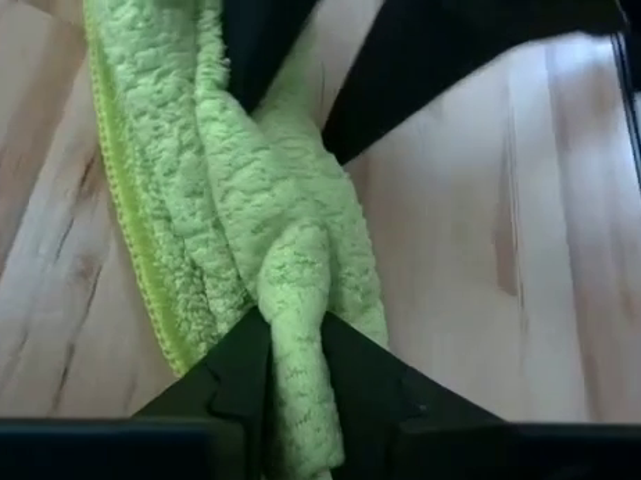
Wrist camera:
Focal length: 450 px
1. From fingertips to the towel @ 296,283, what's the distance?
2.3 cm.
